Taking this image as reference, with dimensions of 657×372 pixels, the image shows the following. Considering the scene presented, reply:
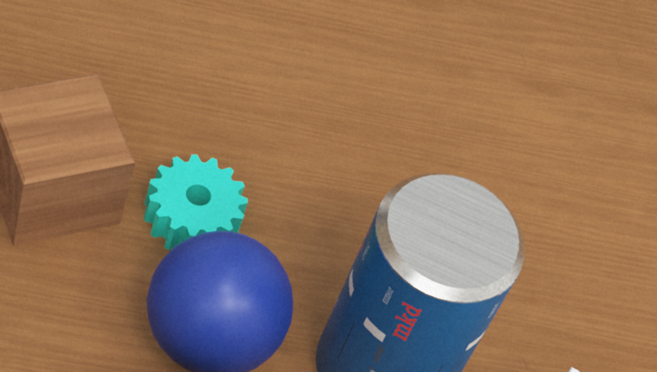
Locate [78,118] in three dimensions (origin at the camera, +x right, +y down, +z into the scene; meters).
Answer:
(-0.116, -0.032, 0.827)

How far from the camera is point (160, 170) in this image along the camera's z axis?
865 mm

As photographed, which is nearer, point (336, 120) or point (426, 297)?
point (426, 297)

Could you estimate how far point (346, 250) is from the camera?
886 mm

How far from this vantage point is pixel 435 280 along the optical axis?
73.6 cm

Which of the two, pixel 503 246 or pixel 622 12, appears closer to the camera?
pixel 503 246

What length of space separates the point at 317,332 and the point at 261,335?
0.07 meters

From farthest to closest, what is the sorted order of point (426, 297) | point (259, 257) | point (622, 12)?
point (622, 12), point (259, 257), point (426, 297)

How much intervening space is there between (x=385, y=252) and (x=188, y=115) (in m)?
0.20

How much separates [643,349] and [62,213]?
0.975 ft

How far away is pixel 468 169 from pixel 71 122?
22.2cm

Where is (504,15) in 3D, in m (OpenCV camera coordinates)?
(0.100, -0.097, 1.005)

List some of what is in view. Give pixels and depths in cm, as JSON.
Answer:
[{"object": "gear", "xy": [193, 201], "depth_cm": 87.6}, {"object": "can", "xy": [424, 279], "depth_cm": 73.6}]

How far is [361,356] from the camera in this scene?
0.79m

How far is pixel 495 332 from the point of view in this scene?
87.8 cm

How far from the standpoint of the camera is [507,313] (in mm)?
886

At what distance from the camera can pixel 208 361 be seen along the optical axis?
2.584 ft

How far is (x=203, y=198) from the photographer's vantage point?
2.862 feet
